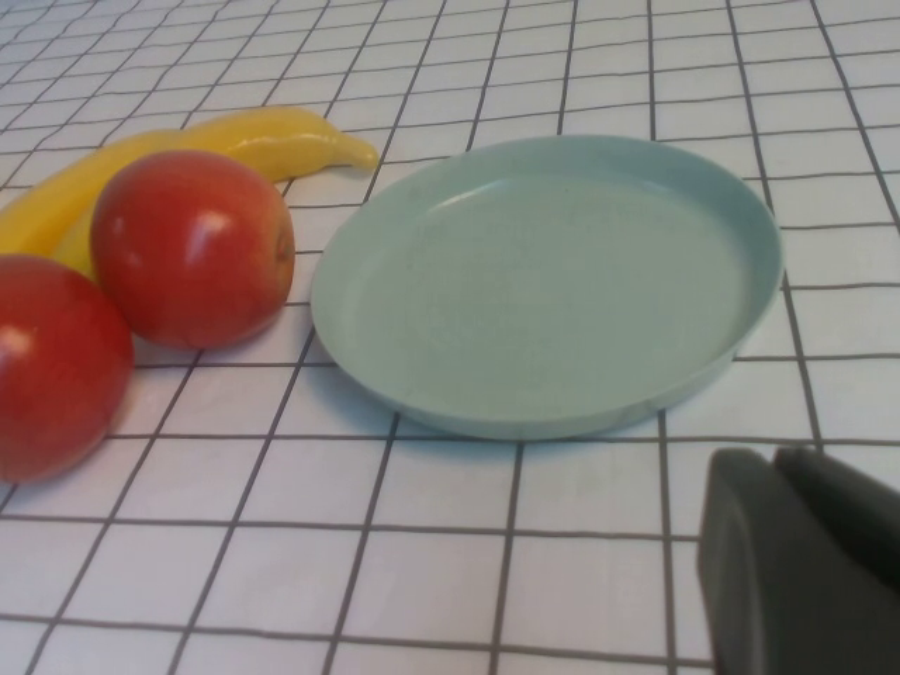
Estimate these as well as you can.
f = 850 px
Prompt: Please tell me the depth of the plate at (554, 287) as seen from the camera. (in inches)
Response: about 14.3in

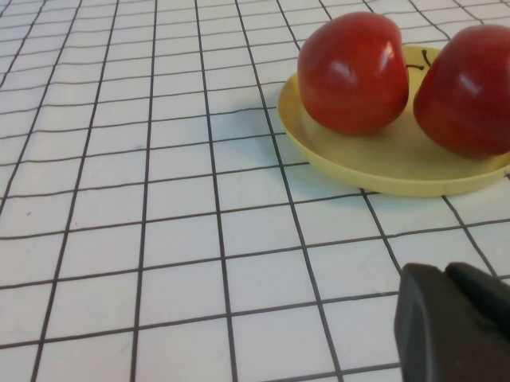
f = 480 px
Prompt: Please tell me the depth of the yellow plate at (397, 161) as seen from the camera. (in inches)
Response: about 13.1in

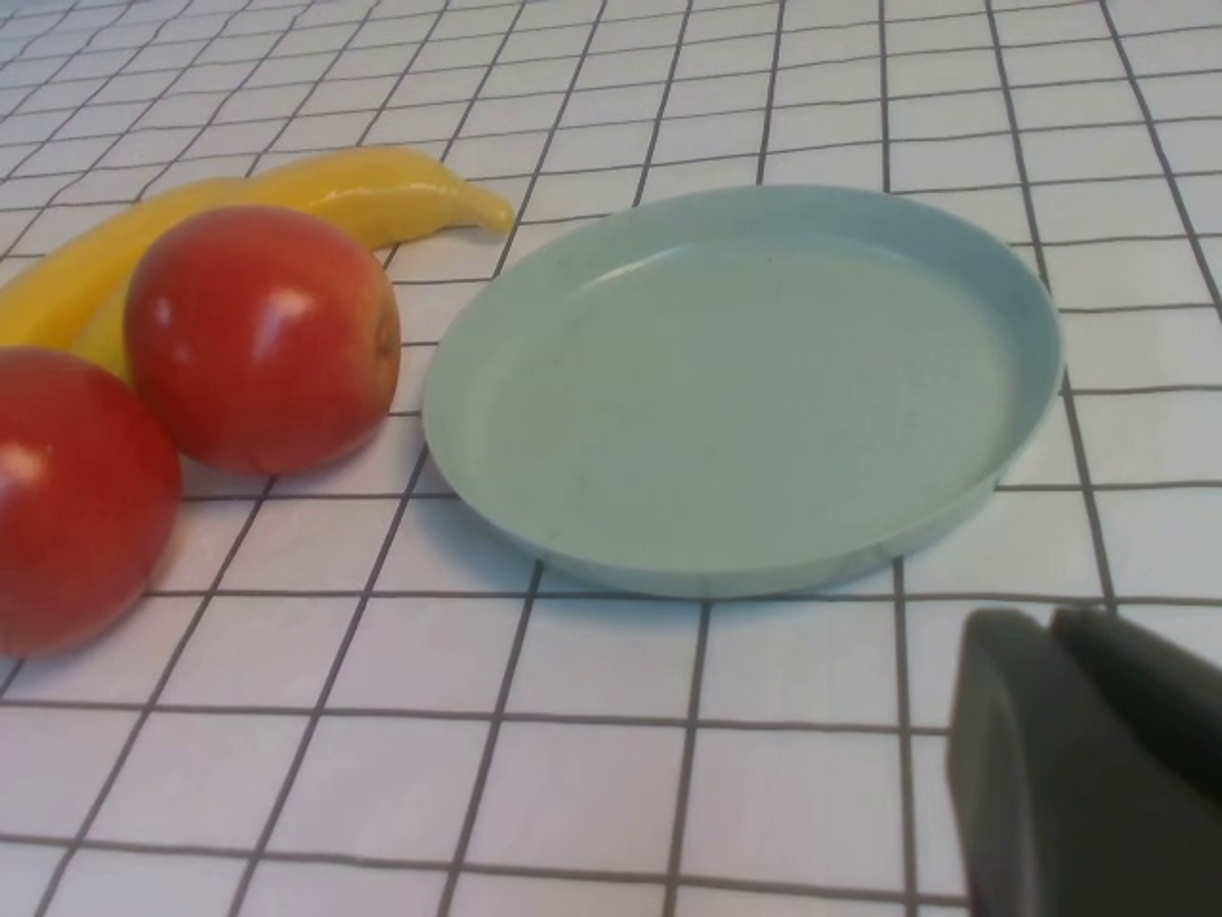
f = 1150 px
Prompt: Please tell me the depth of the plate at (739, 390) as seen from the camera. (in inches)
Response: about 14.4in

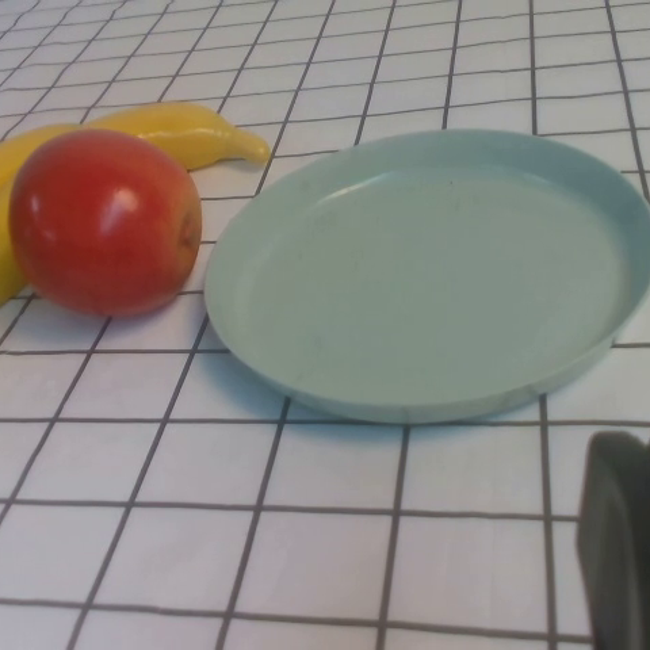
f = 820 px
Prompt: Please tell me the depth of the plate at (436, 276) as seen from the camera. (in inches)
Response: about 14.3in

